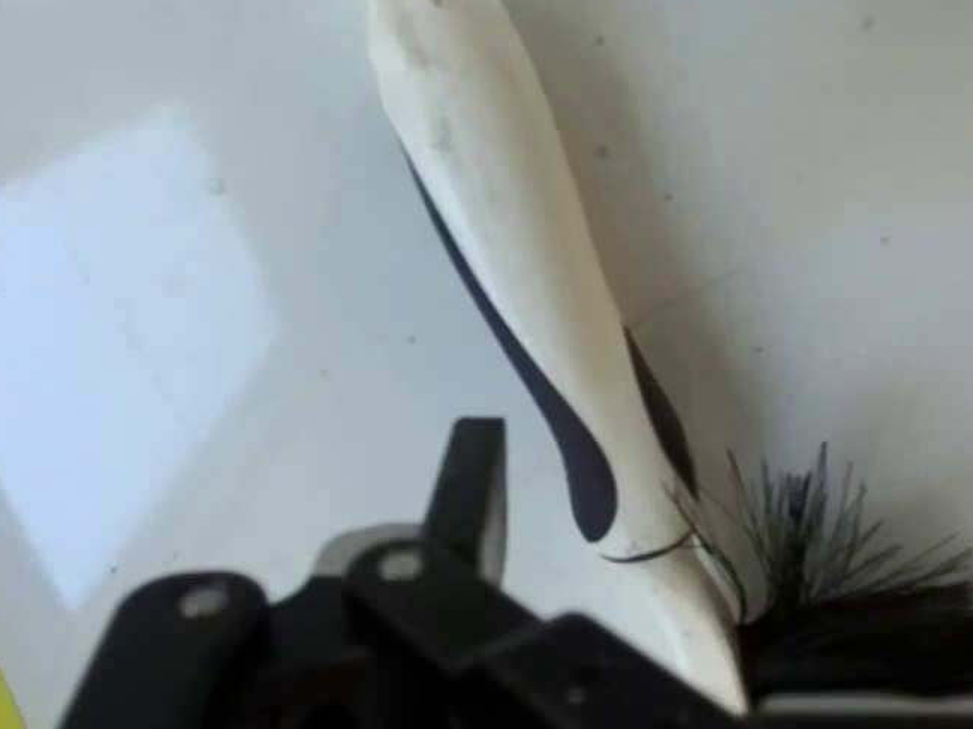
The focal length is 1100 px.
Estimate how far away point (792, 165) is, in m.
0.206
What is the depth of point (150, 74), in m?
0.205
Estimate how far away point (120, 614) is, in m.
0.106
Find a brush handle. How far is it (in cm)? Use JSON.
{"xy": [464, 99], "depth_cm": 18.4}
